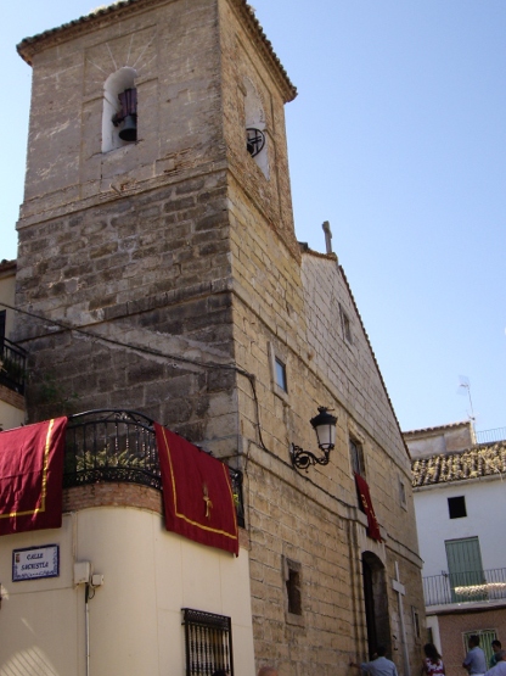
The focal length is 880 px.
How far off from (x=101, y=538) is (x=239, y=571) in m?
2.34

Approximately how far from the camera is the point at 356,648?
13.2 meters

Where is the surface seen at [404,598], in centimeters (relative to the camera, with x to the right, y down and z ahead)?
(298, 512, 1720)

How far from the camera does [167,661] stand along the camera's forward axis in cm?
775

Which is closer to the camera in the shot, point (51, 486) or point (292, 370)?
point (51, 486)

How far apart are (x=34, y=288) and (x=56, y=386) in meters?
1.74

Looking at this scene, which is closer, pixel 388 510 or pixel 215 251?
pixel 215 251

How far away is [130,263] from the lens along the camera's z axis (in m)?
12.0

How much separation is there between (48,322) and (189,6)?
5.37 metres

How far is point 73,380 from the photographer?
11.6m

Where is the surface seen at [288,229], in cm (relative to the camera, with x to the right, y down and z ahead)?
(59, -178, 1440)

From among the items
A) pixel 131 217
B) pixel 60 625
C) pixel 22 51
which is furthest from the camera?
pixel 22 51

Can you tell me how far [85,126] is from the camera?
44.2 feet

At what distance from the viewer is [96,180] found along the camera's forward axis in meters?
12.9

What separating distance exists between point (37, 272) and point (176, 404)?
340 cm

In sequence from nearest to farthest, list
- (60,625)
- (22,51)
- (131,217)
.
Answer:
(60,625), (131,217), (22,51)

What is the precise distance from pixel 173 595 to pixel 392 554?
9502mm

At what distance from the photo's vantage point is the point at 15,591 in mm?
7866

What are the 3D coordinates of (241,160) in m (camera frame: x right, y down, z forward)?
(-0.17, -2.58, 12.74)

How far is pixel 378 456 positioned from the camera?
1777 centimetres

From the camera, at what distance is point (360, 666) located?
12989 millimetres

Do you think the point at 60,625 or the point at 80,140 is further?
the point at 80,140

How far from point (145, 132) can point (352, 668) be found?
27.6ft
